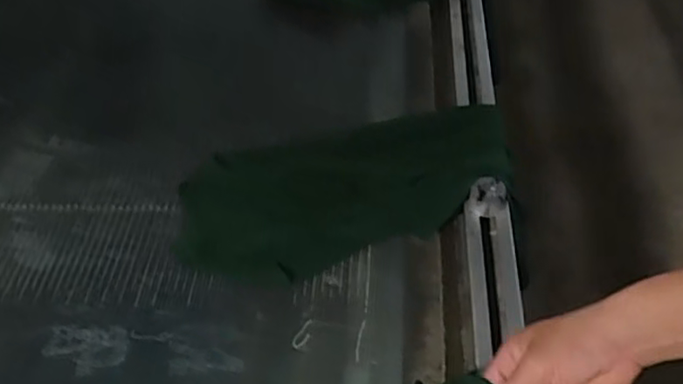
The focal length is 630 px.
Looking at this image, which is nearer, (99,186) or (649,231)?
(99,186)

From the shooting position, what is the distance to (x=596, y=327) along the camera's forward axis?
18.87 inches

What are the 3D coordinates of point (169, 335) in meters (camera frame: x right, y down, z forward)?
(-0.189, 0.157, 0.691)

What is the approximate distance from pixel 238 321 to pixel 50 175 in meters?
0.371

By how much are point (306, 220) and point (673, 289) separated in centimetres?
42.4

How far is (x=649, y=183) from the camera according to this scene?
1.939 meters

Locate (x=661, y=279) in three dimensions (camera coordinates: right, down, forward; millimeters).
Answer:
(239, 65, 472)

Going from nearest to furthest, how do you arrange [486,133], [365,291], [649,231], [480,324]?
[480,324], [365,291], [486,133], [649,231]

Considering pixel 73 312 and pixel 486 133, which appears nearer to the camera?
pixel 73 312

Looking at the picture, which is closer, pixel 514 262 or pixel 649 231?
pixel 514 262

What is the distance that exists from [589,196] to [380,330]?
131.0 cm

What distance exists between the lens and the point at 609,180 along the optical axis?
191.2 centimetres

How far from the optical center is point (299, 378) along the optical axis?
65.0cm

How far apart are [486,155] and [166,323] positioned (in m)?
0.425

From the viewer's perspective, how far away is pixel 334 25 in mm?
1138

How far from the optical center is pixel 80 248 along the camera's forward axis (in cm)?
77.4

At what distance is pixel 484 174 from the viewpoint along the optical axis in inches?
29.60

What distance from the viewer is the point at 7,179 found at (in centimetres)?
86.4

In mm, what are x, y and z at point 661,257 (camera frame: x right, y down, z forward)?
(842, 171, 1663)

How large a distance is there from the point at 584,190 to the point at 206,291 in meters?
1.406

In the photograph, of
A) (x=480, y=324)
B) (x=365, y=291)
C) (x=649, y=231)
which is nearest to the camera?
(x=480, y=324)

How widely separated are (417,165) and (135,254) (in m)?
0.358

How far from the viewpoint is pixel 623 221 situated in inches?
67.25
